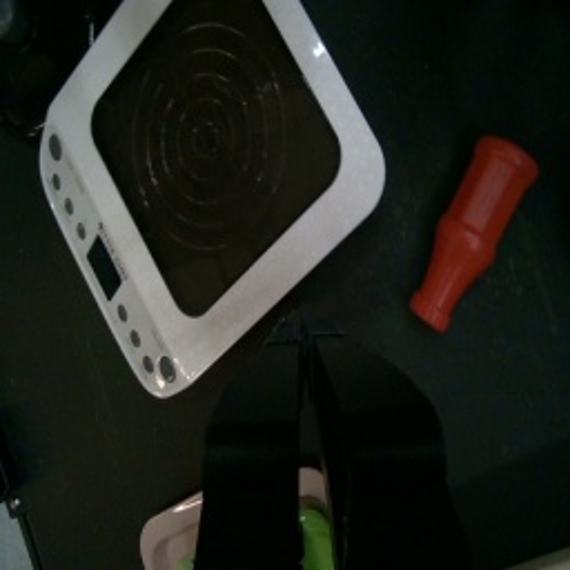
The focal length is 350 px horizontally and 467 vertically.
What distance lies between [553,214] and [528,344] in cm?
5.3

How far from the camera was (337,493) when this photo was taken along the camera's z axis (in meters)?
0.103

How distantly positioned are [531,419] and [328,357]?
0.517 feet

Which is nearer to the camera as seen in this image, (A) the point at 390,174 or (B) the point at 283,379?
(B) the point at 283,379

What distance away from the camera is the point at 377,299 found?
0.674 ft

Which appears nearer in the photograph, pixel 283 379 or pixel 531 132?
pixel 283 379

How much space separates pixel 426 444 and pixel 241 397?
0.136ft

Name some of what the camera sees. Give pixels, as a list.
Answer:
- ketchup [470,228]

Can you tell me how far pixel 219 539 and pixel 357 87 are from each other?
0.189m

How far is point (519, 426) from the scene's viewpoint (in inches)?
7.58

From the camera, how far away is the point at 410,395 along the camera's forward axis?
0.082m

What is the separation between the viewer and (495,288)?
191 millimetres

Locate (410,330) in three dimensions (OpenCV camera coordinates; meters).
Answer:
(0.072, 0.021, 0.202)

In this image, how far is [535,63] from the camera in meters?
0.181

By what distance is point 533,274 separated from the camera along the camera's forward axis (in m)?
0.187

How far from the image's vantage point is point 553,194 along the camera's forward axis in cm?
18.3

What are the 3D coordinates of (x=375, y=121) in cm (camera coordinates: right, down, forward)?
(5.1, -7.0, 20.0)
